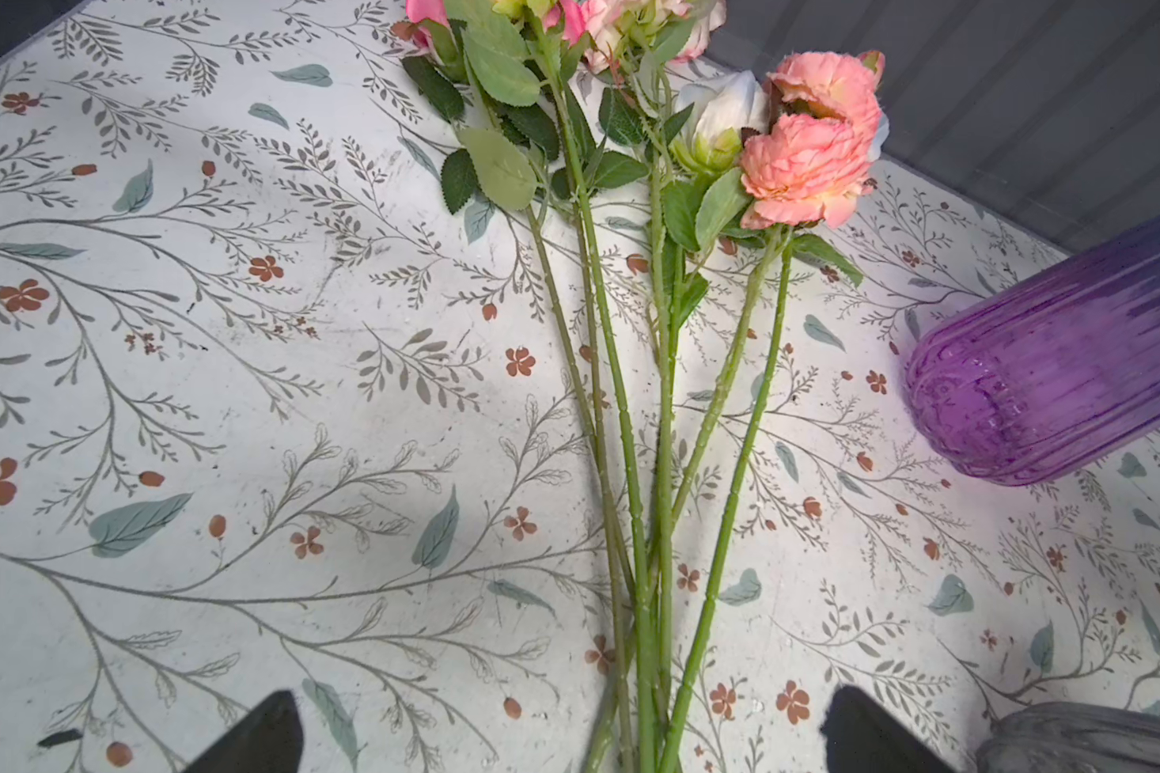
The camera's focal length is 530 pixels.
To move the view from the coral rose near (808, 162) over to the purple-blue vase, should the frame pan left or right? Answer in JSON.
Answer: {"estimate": "right"}
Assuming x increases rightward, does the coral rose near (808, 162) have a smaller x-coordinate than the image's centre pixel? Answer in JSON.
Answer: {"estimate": "no"}
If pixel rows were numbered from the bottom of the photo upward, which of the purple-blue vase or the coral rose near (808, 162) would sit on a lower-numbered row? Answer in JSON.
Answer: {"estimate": "the purple-blue vase"}
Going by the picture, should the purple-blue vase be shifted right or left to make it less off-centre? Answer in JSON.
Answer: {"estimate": "left"}
